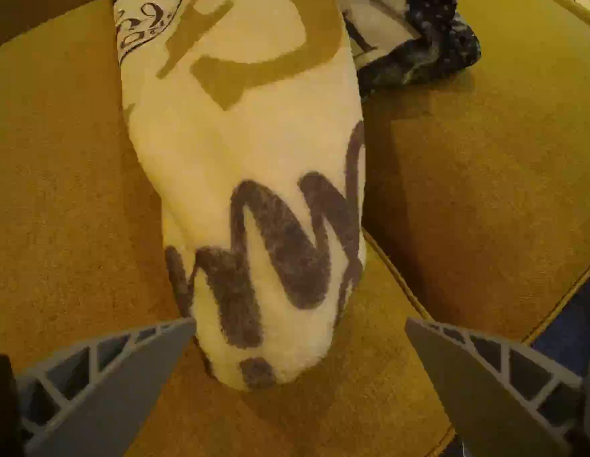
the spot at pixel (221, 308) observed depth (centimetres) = 13.3
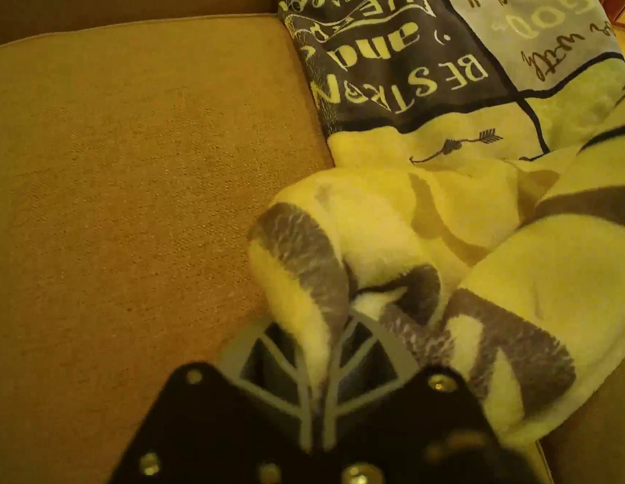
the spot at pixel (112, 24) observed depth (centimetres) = 34.2
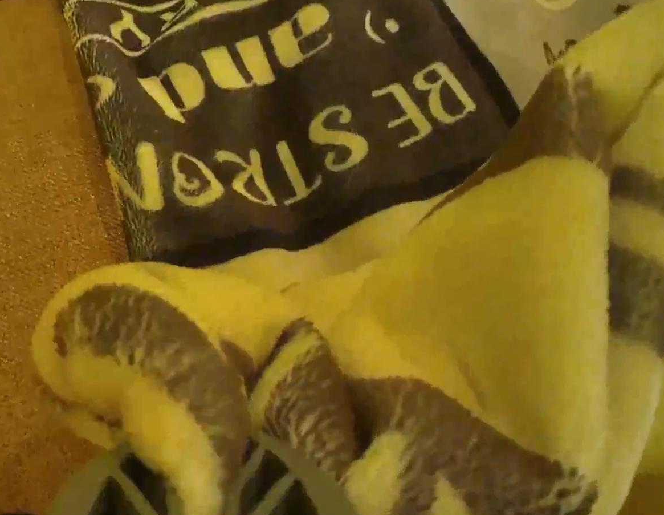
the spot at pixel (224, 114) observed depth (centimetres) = 27.0
